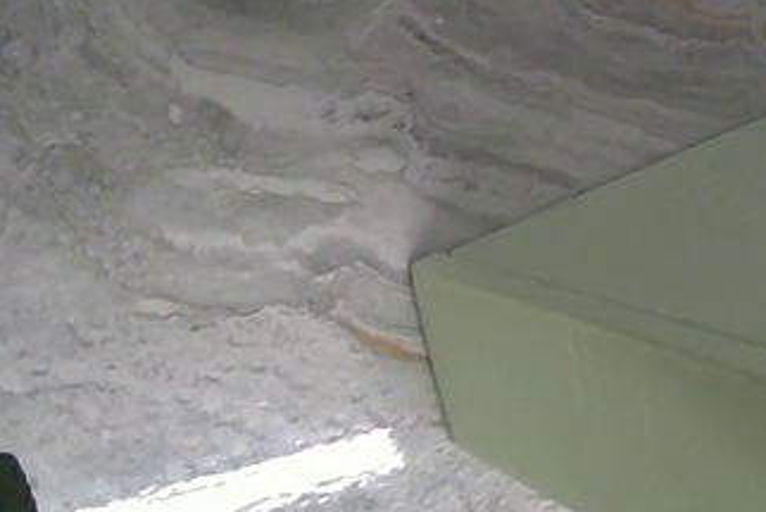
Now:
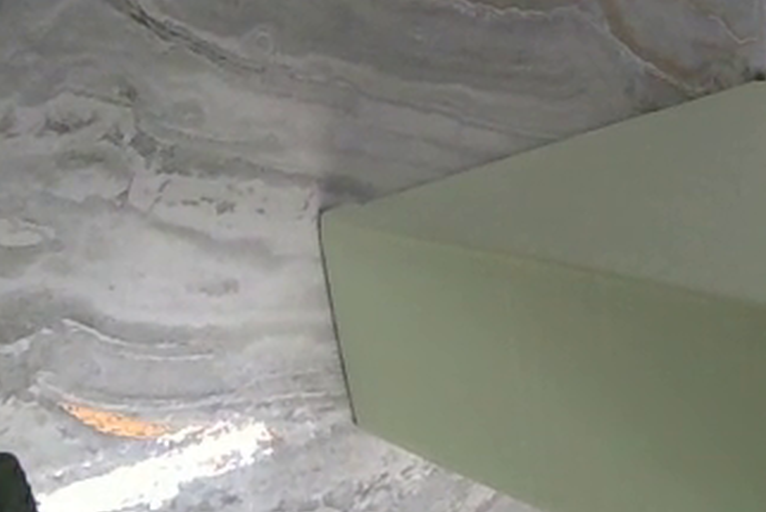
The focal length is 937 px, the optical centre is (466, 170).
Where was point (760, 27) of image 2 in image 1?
out of view
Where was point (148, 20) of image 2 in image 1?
[427, 39]
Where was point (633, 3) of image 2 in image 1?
out of view
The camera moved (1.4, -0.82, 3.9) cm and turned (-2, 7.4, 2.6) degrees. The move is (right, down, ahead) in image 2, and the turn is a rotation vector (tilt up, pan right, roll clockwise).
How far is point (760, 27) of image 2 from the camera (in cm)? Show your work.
In image 1: out of view, so can't triangulate
Estimated depth ≈ 25.6 cm
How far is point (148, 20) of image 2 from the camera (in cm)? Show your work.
In image 1: (427, 39)
Lens distortion: small
Corrected for the turn = (427, 39) rotated by (2, -7.4, -2.6) degrees = (297, 8)
Disparity in x = 297 - 148 = 149 px
Pixels from centre = 297 - 466 = -169 px
Depth = (focal length · move right - pixels from centre · move ahead) / disparity = (937 · 1.4 - (-169) · 3.9) / 149 = (1311.8 - (-659.1)) / 149 = 1970.9 / 149 = 13.2 cm
